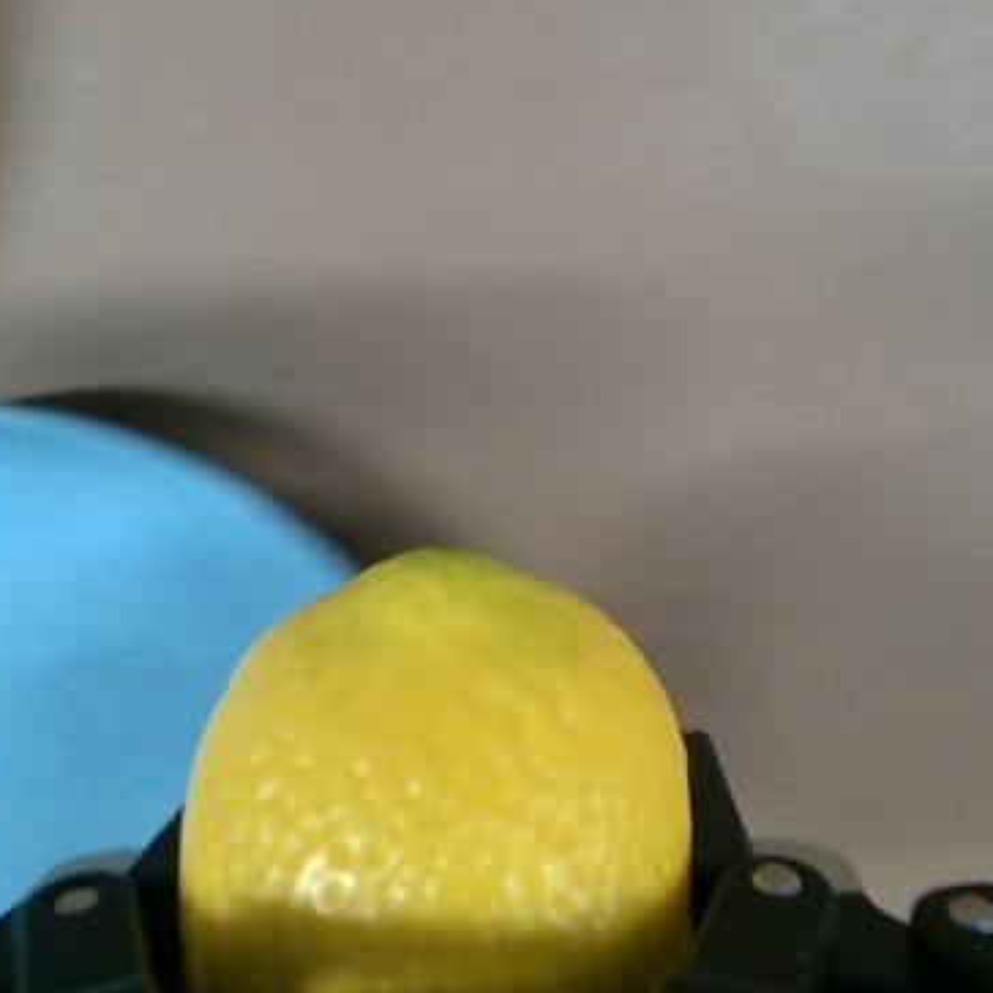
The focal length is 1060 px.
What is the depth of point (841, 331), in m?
0.198
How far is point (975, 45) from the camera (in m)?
0.188
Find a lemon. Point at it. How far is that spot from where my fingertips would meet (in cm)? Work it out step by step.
Where the fingertips would meet: at (471, 773), depth: about 16.4 cm
Lemon: at (440, 822), depth: about 10.1 cm
Forward = object depth - fingertip depth = 10.1 - 16.4 = -6.3 cm
Right of the fingertips: about 0.1 cm
Down from the fingertips: about -1.8 cm
Distance = sqrt(forward^2 + right^2 + down^2) = sqrt((-6.3)^2 + 0.1^2 + (-1.8)^2) = 6.6 cm
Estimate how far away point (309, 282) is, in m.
0.203
